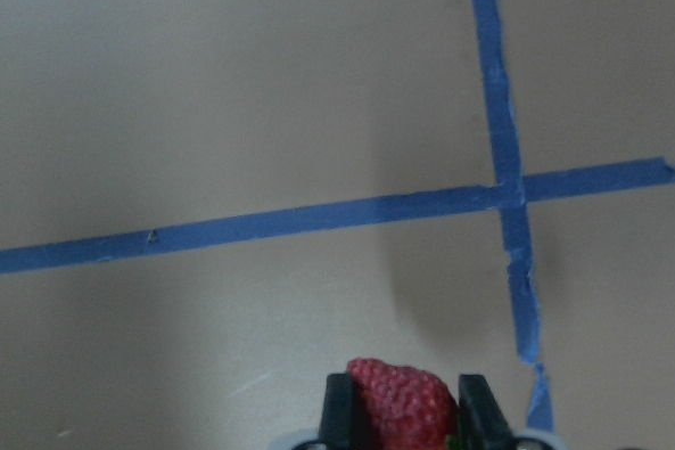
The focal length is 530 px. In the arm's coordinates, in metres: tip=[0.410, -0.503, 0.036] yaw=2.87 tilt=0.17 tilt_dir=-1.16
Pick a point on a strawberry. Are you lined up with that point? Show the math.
Strawberry: pixel (404, 420)
Going straight down, the gripper lands at: (406, 407)
Error right in the picture ≈ 0.000 m
Error up in the picture ≈ 0.002 m
Picture right, in the arm's axes = (cos(yaw), sin(yaw)) = (cos(2.87), sin(2.87)) = (-0.963, 0.268)
Picture up, in the arm's axes = (-sin(yaw), cos(yaw)) = (-0.268, -0.963)
Move = error right × picture right + error up × picture up = 0.000 × (-0.963, 0.268) + 0.002 × (-0.268, -0.963) = (-0.001, -0.002) m
New position = tip + move = (0.410, -0.503) + (-0.001, -0.002) = (0.409, -0.505) m
Length of the move = √((-0.001)² + (-0.002)²) = 0.002 m
Lined up (within 0.02 m)? 0.002 < 0.02, so yes
